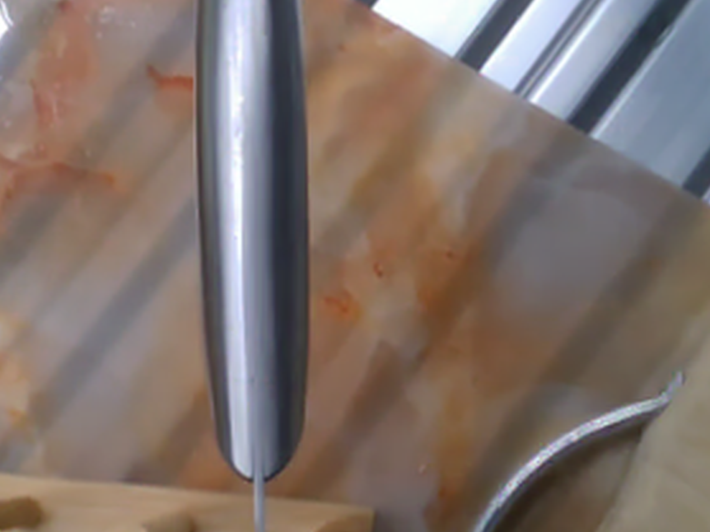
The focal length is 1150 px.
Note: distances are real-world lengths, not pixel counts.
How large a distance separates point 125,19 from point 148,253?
0.076 meters

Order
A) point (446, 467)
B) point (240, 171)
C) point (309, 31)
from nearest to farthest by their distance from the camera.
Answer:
point (240, 171) → point (446, 467) → point (309, 31)

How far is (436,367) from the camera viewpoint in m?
0.346

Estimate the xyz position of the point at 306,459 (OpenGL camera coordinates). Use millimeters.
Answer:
(-14, -58, -341)

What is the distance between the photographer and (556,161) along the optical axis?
0.359 meters

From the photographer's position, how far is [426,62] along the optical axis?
0.364 metres

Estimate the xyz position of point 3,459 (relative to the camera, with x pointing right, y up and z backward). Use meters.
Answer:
(-0.106, -0.058, -0.339)

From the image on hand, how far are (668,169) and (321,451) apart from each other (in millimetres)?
136

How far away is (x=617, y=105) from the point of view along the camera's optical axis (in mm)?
364

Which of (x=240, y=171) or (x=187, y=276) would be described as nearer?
(x=240, y=171)

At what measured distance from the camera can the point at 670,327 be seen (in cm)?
34.9

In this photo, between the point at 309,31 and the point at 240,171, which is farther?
the point at 309,31

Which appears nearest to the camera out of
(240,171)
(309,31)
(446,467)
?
(240,171)

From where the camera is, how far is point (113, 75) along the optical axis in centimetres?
36.2

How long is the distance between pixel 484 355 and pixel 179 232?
100mm

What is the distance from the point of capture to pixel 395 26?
366 mm

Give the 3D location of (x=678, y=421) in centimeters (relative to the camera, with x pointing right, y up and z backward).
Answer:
(9.0, -4.4, -32.7)

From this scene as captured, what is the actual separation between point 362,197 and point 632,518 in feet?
0.402

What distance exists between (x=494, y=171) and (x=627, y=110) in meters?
0.045

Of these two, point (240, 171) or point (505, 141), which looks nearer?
point (240, 171)

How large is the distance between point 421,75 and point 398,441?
0.114 metres

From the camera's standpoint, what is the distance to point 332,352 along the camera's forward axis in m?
0.347

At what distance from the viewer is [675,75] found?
0.366m
